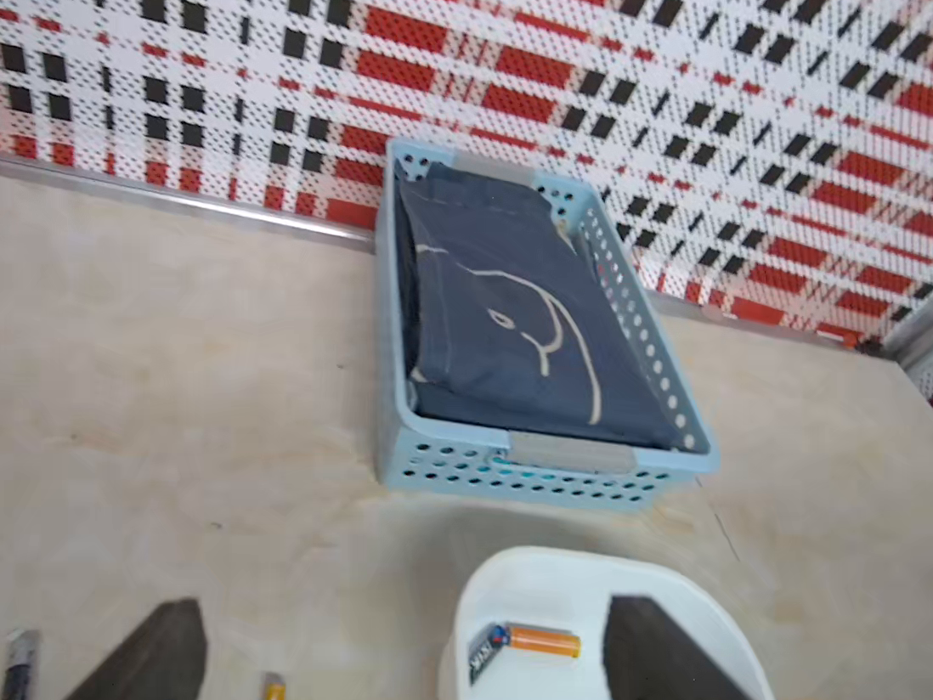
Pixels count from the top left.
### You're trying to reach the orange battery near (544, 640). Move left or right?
Right

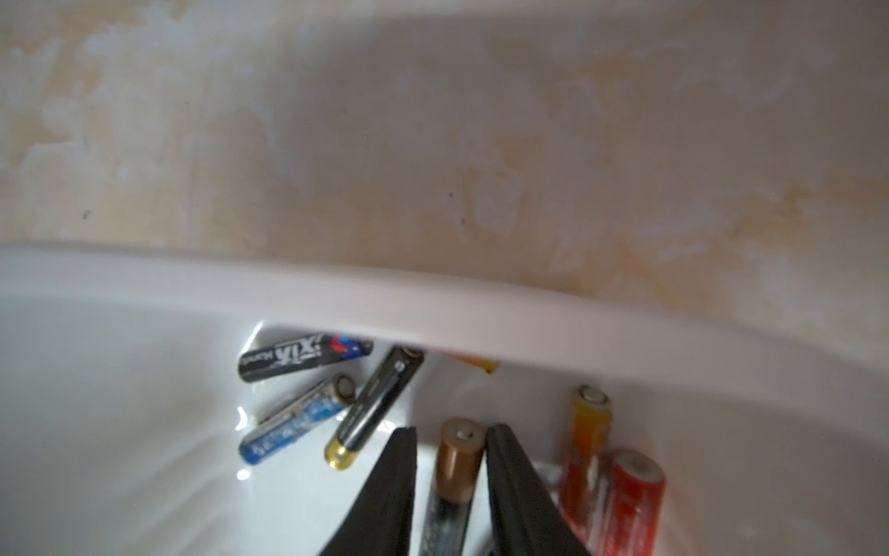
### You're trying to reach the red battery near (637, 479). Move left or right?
Right

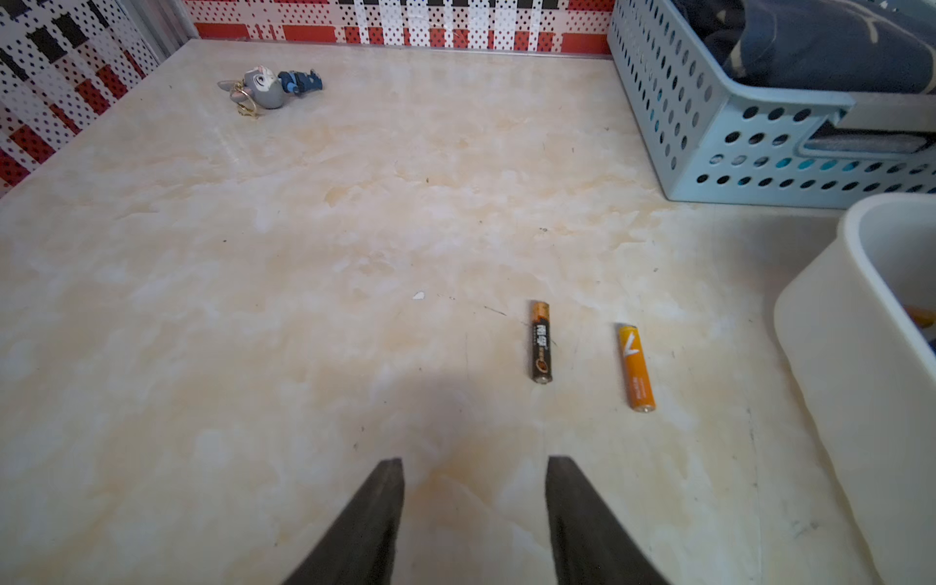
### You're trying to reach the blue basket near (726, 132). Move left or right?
Right

